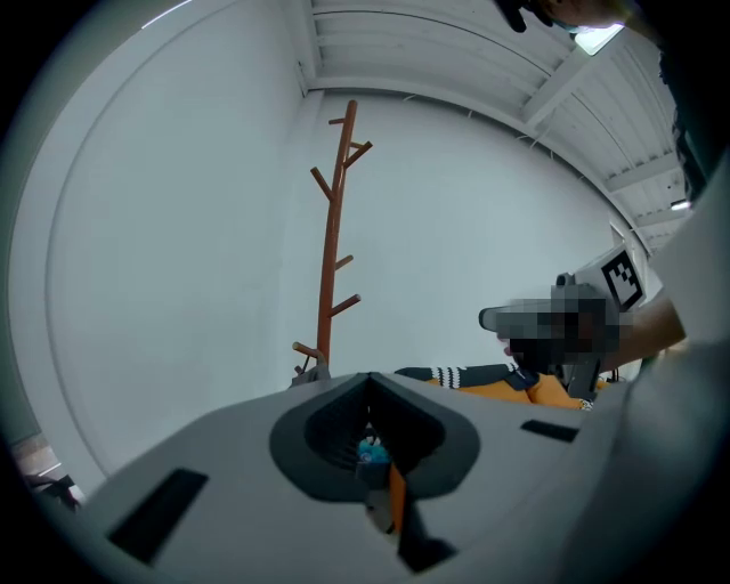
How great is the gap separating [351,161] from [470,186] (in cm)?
95.7

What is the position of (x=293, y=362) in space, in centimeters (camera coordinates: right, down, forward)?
(-39.9, 38.5, 87.2)

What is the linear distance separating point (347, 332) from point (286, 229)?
638 mm

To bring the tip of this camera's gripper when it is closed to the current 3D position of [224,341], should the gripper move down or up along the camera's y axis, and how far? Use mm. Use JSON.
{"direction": "down", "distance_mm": 139}

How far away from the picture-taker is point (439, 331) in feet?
3.017

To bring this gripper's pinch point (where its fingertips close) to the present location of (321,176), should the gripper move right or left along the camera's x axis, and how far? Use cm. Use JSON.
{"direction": "left", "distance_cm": 10.6}

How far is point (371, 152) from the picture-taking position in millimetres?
867

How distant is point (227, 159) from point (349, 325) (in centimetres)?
92.1

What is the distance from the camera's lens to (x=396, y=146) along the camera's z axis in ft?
2.873

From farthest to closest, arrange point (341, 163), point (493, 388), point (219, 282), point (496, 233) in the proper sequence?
point (496, 233) → point (493, 388) → point (219, 282) → point (341, 163)

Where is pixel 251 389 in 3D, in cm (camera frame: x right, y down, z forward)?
(-56.6, 48.1, 69.4)

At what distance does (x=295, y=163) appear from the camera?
818mm

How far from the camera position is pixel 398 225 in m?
0.890

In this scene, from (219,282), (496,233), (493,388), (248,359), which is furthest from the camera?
(496,233)

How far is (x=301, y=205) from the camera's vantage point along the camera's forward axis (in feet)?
2.751

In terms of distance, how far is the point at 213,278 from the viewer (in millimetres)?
493

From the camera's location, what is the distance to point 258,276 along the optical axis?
73.1cm

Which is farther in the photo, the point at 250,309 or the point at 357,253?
the point at 357,253

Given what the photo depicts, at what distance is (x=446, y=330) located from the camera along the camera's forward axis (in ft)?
3.021

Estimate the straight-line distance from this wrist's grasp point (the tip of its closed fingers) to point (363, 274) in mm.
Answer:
794

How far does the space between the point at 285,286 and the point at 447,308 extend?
893mm

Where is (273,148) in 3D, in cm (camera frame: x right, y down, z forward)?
(-47.5, -74.0, 66.5)

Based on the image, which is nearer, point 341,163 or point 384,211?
point 341,163

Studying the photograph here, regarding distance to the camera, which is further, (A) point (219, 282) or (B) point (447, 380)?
(B) point (447, 380)

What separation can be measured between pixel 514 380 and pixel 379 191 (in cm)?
138.0

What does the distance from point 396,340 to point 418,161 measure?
108.4 centimetres

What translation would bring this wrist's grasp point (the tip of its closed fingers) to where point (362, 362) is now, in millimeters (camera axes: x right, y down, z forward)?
(-29, 331, 799)
